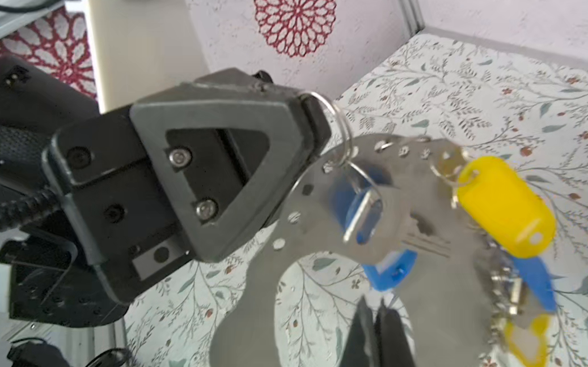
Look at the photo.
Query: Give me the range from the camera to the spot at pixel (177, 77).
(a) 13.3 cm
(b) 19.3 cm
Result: b
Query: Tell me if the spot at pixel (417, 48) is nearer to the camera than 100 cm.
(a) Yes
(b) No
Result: a
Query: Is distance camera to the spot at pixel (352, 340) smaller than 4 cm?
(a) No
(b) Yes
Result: a
